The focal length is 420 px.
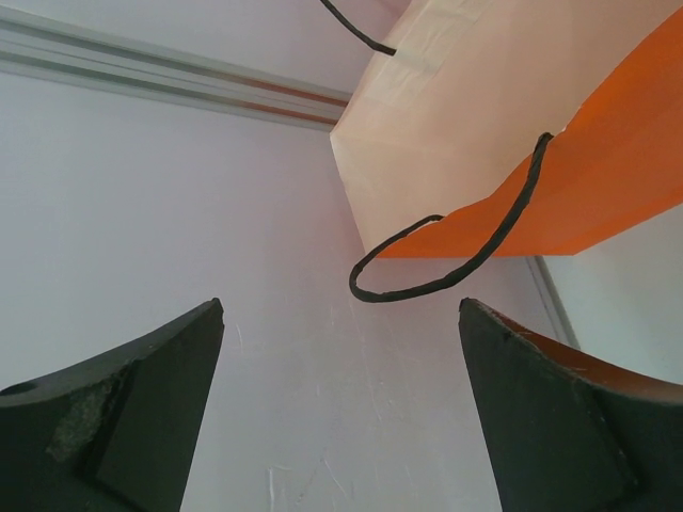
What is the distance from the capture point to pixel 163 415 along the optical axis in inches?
3.91

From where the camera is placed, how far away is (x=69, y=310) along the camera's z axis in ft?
0.836

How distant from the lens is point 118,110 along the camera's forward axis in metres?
0.324

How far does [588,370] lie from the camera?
0.082 metres

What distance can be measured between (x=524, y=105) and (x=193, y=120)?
0.277 meters

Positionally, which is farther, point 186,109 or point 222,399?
point 186,109

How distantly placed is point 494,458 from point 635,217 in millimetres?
317

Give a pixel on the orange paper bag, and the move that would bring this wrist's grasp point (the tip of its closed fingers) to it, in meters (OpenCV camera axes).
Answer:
[608, 181], offset (0.154, -0.063, 0.089)

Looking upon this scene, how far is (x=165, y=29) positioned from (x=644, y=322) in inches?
18.64

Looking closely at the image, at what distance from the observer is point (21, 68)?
0.295 metres

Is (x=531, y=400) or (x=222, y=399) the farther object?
(x=222, y=399)

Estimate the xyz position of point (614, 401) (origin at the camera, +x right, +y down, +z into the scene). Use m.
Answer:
(0.042, 0.022, 0.064)

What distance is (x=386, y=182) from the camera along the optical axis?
0.329 metres

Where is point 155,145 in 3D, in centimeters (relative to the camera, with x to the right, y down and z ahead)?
(-15.0, -9.0, 32.8)

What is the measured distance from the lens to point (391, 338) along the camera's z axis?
363mm

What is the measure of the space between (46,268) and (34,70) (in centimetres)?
15.2

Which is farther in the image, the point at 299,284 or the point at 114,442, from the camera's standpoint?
the point at 299,284

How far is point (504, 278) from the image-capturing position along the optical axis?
46.7cm
